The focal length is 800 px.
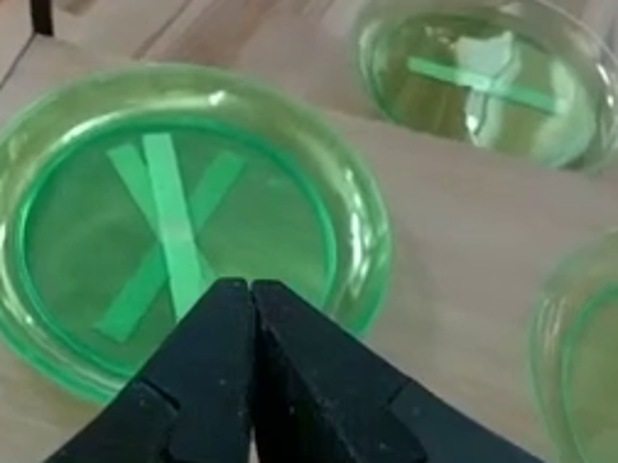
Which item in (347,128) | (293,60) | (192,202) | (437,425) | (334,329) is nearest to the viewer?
(437,425)

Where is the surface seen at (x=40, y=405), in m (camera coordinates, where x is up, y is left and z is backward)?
(-0.061, 0.093, -0.269)

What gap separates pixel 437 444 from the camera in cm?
6.6

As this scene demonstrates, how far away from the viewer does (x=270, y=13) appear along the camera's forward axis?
0.467 meters

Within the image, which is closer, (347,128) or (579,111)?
(347,128)

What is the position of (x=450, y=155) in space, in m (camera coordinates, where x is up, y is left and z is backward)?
(0.035, -0.062, -0.370)

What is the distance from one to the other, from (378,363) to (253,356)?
1.3cm

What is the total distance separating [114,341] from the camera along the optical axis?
275 mm

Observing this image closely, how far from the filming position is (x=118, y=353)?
27.3 centimetres

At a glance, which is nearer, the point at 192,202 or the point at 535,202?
the point at 192,202

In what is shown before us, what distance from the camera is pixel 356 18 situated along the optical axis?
481 millimetres

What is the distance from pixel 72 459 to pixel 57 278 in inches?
9.31

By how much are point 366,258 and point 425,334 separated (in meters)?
0.035

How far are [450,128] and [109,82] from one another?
19.4 centimetres

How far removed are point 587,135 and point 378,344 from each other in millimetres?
223

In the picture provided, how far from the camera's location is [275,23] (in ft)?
1.522

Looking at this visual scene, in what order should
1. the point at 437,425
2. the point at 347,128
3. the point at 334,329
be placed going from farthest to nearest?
the point at 347,128 → the point at 334,329 → the point at 437,425

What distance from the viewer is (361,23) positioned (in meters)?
0.479

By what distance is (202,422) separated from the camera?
66mm

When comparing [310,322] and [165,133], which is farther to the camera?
[165,133]

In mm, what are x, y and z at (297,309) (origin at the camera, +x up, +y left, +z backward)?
(-9, 2, -95)

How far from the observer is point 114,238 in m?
0.298

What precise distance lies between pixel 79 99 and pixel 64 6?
14.6cm
